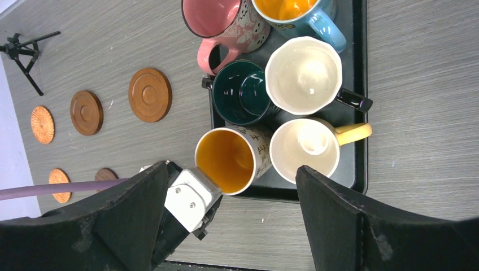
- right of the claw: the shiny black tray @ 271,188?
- Yes
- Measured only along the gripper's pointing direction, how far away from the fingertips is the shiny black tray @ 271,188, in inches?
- Still 4.7 in.
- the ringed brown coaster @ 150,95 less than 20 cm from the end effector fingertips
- No
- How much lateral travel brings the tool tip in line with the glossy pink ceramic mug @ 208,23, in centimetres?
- 3.3 cm to the left to line up with the glossy pink ceramic mug @ 208,23.
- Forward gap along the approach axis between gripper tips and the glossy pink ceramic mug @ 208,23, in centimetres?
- 24.2 cm more.
